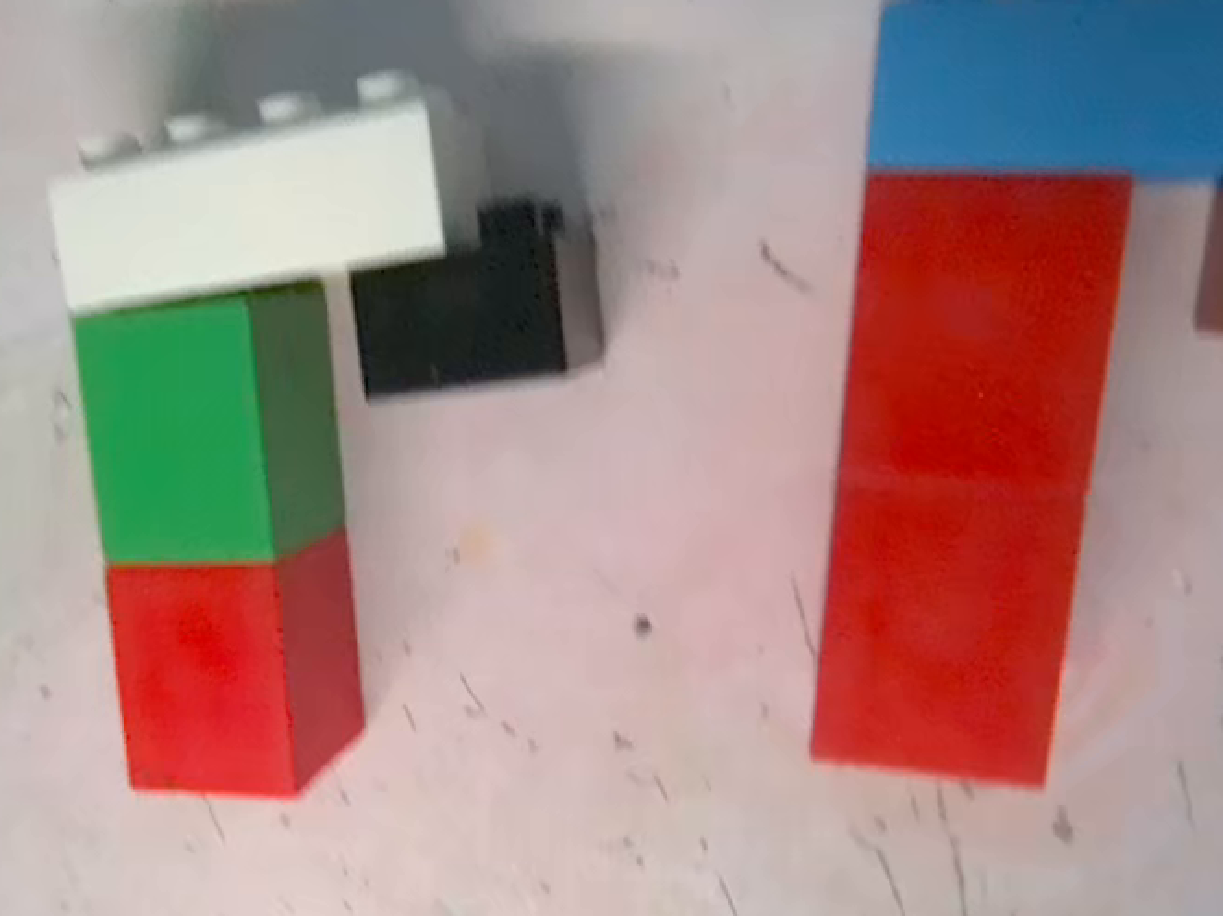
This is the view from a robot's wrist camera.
1. Is the red square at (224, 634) narrow enough to fit between fingers that open to 20 mm? Reply YES or NO.
NO
2. Holding the camera still, in which sideways direction must the red square be moved to be centred in the image?
right
